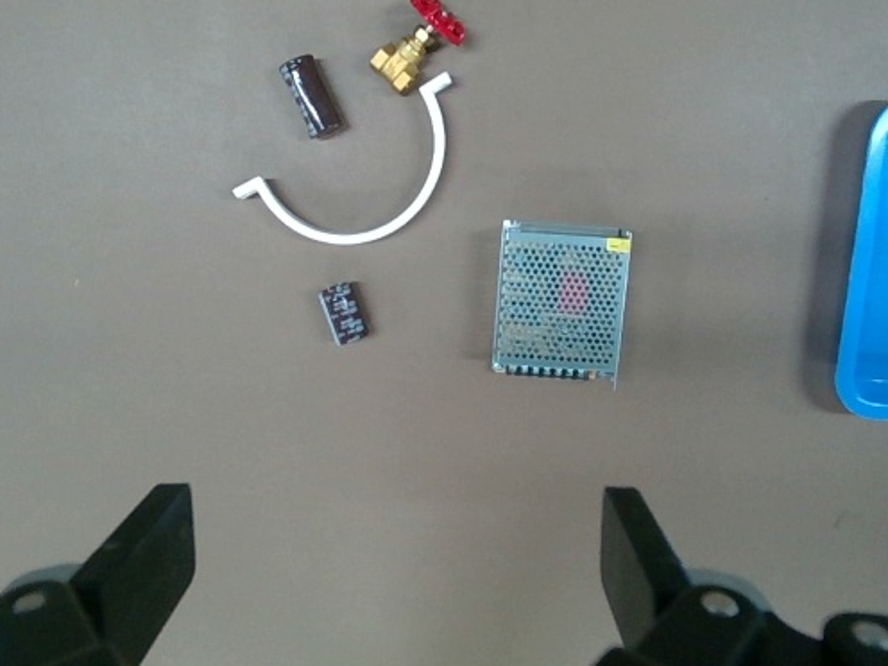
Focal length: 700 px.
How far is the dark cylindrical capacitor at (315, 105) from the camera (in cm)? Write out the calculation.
Actual size ≈ 6.6 cm
Opposite edges: (294, 58), (330, 136)
Size in pixels = √((330 - 294)² + (136 - 58)²) = 86 px
Depth = focal length · actual size / size in pixels = 700 · 6.6 / 86 = 53.7 cm
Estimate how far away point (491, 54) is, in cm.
56.4
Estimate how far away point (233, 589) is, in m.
0.64
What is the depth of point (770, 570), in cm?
62.1
